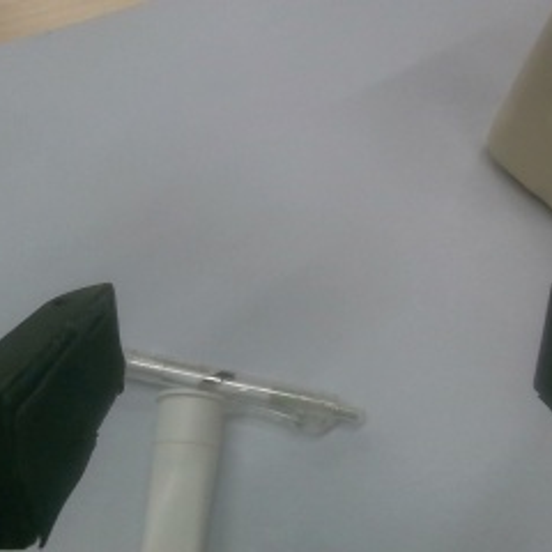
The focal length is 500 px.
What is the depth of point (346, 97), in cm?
30.7
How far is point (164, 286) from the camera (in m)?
0.229
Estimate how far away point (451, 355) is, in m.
0.221
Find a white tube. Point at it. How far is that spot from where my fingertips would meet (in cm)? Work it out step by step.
Where the fingertips would meet: pixel (324, 304), depth: about 11.2 cm
White tube: pixel (192, 408), depth: about 19.8 cm
Ahead = object depth - fingertip depth = 19.8 - 11.2 = 8.6 cm
Right of the fingertips: about -4.4 cm
Down from the fingertips: about 4.6 cm
Distance = sqrt(ahead^2 + right^2 + down^2) = sqrt(8.6^2 + (-4.4)^2 + 4.6^2) = 10.7 cm
